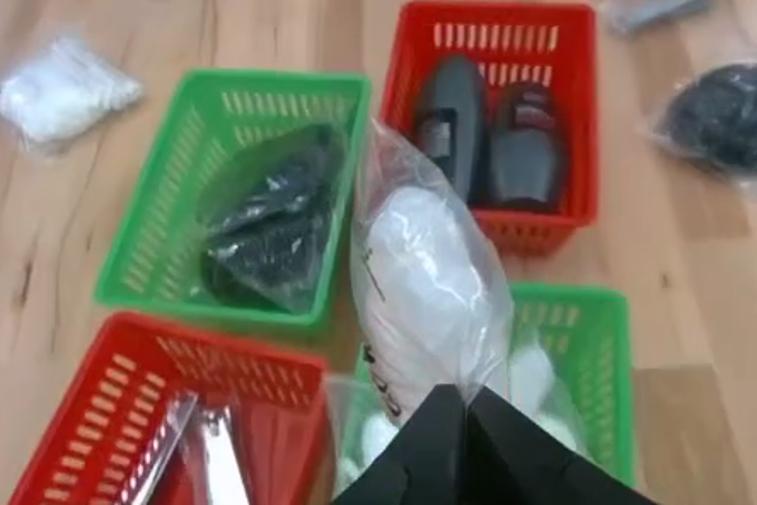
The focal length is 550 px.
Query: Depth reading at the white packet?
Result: Approximately 37.7 cm.
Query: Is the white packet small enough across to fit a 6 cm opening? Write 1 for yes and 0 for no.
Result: 0
